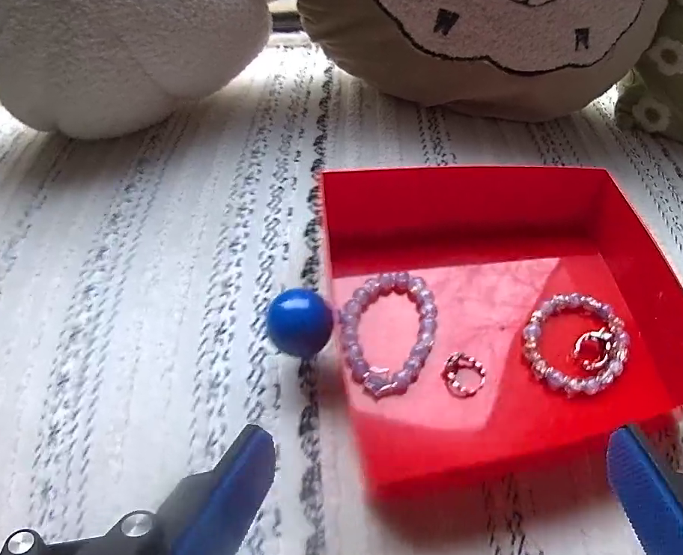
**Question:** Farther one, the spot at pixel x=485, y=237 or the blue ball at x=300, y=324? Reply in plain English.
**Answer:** Ranking the spot at pixel x=485, y=237 and the blue ball at x=300, y=324 by depth, the farther comes out as the spot at pixel x=485, y=237.

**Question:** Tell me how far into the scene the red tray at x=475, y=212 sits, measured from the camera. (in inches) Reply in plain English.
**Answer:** Seen from the camera, the red tray at x=475, y=212 lies at a depth of 11.6 inches.

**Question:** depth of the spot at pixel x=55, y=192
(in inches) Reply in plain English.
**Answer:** The spot at pixel x=55, y=192 has a depth from the camera of 13.6 inches.

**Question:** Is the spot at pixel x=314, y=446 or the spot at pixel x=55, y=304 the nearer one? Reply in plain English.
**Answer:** Comparing the spot at pixel x=314, y=446 and the spot at pixel x=55, y=304, the smaller distance from the camera belongs to the spot at pixel x=314, y=446.

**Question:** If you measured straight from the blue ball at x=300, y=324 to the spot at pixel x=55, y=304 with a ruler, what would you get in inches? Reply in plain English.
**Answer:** The distance of the blue ball at x=300, y=324 from the spot at pixel x=55, y=304 is about 7.6 inches.

